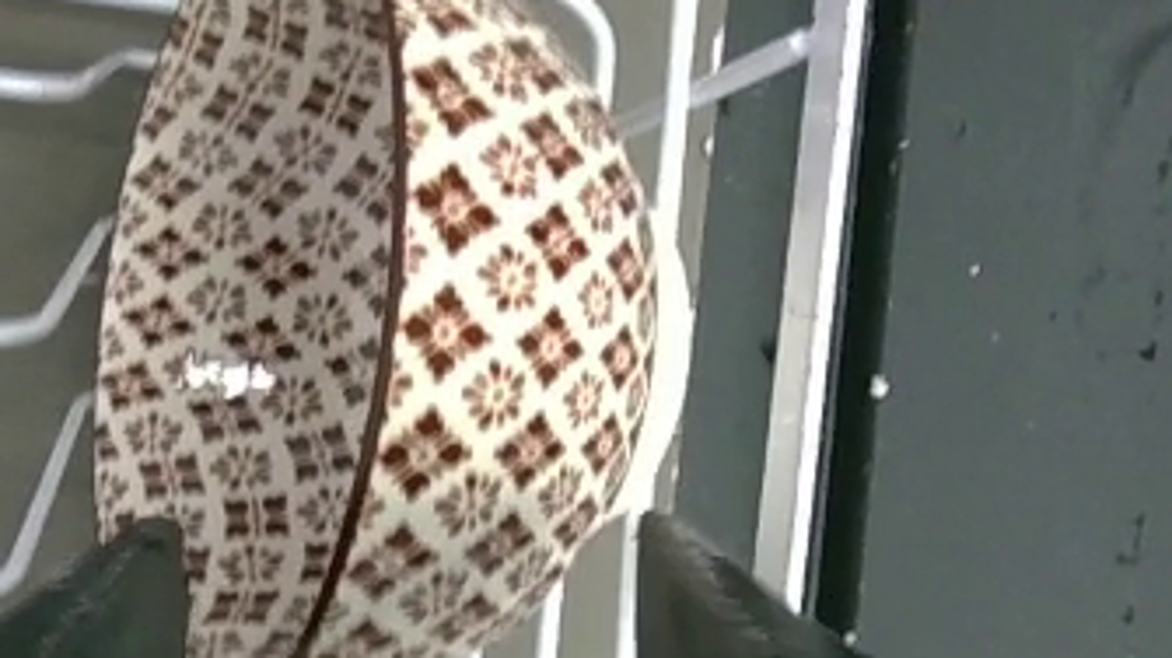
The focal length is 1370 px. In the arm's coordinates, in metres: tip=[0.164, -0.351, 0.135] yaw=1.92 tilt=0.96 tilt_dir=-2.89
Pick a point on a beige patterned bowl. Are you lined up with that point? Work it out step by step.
Beige patterned bowl: at (404, 498)
Going straight down, the gripper lands at: (404, 552)
Gap right in the image ≈ -0.001 m
Gap up in the image ≈ 0.006 m
Image right, in the arm's axes = (cos(yaw), sin(yaw)) = (cos(1.92), sin(1.92)) = (-0.342, 0.940)
Image up, in the arm's axes = (-sin(yaw), cos(yaw)) = (-0.940, -0.342)
Move = gap right * image right + gap up * image up = -0.001 * (-0.342, 0.940) + 0.006 * (-0.940, -0.342) = (-0.005, -0.003) m
New position = tip + move = (0.164, -0.351) + (-0.005, -0.003) = (0.159, -0.354) m
Distance to move = sqrt((-0.005)^2 + (-0.003)^2) = 0.006 m
Lined up (within 0.02 m)? 0.006 < 0.02, so yes
